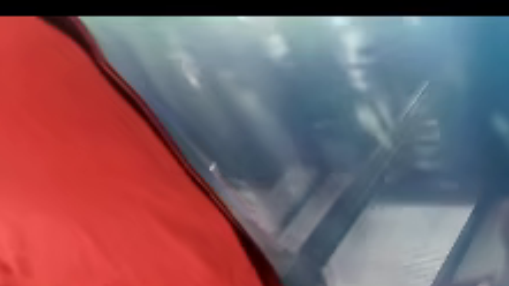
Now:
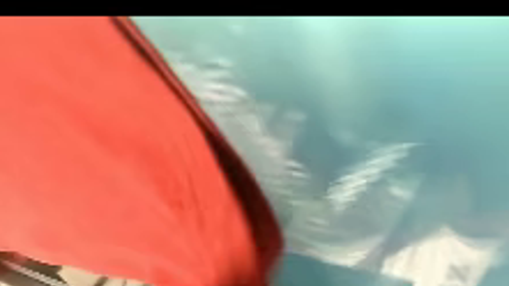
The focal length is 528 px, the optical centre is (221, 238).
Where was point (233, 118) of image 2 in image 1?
[247, 214]
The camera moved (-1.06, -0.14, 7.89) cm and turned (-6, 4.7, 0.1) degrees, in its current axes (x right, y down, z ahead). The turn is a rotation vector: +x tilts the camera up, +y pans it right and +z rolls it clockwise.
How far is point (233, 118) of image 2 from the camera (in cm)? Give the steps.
In image 1: (247, 214)
Lens distortion: small
Without the rotation = (247, 214) rotated by (6, -4.7, -0.1) degrees = (204, 158)
Disparity in y = 158 - 118 = 40 px
Pixels from centre = 158 - 238 = -80 px
Depth = (focal length × move down - pixels from centre × move ahead) / disparity = (528 × (-0.14) - (-80) × 7.89) / 40 = (-73.92 - (-631.2)) / 40 = 557.28 / 40 = 13.9 cm
